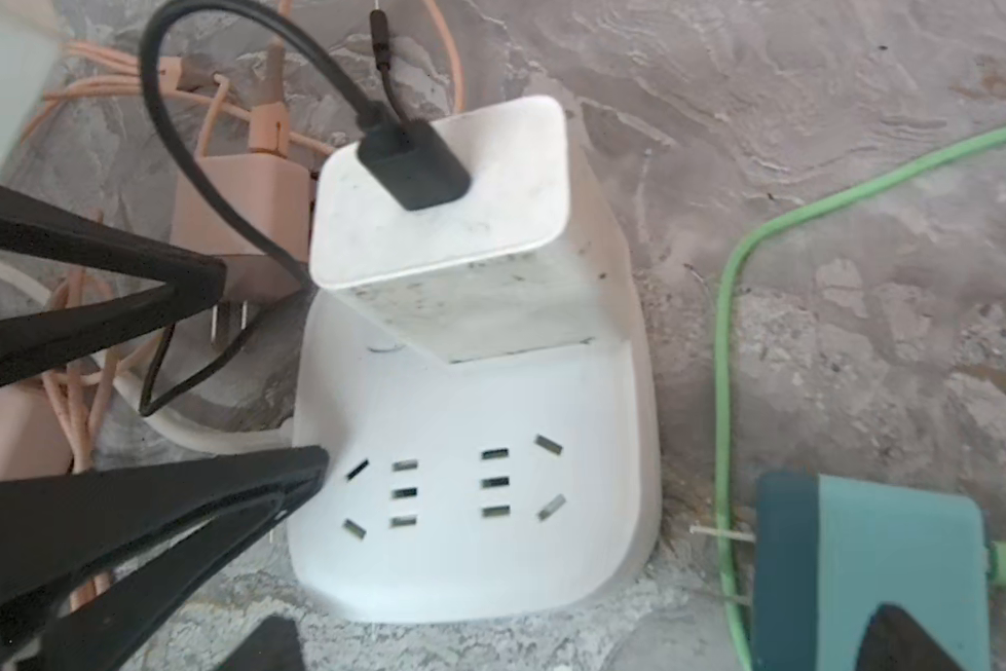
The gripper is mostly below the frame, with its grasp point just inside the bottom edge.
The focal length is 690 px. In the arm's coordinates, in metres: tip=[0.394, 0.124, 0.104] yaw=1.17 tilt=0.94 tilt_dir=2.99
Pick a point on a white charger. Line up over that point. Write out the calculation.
White charger: pixel (479, 371)
Going straight down, the gripper lands at: (671, 625)
Error right in the picture ≈ -0.041 m
Error up in the picture ≈ 0.056 m
Picture right, in the arm's axes = (cos(yaw), sin(yaw)) = (cos(1.17), sin(1.17)) = (0.390, 0.921)
Picture up, in the arm's axes = (-sin(yaw), cos(yaw)) = (-0.921, 0.390)
Move = error right × picture right + error up × picture up = -0.041 × (0.390, 0.921) + 0.056 × (-0.921, 0.390) = (-0.068, -0.016) m
New position = tip + move = (0.394, 0.124) + (-0.068, -0.016) = (0.326, 0.108) m
Distance to move = √((-0.068)² + (-0.016)²) = 0.070 m
Lined up already (within 0.02 m)? 0.070 ≥ 0.02, so no
